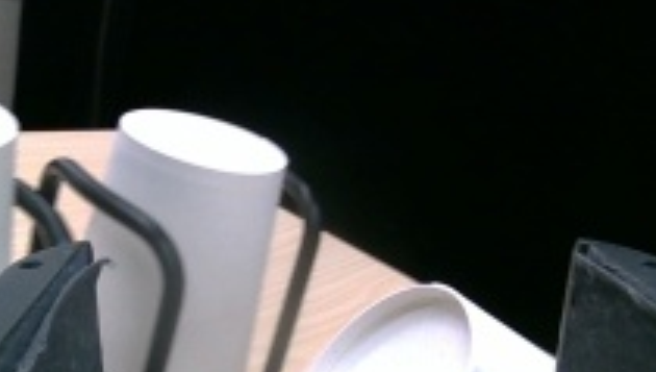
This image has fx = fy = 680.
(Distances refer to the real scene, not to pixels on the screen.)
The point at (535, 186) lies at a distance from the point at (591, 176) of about 8.4 centimetres.
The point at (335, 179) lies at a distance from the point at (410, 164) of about 15.6 centimetres.
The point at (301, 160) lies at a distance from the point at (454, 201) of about 31.9 centimetres.
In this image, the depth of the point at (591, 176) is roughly 107.9 centimetres.
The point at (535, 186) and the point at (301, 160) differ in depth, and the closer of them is the point at (535, 186).
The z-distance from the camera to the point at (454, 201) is 118.9 centimetres.
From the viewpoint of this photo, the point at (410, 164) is 122.6 centimetres away.
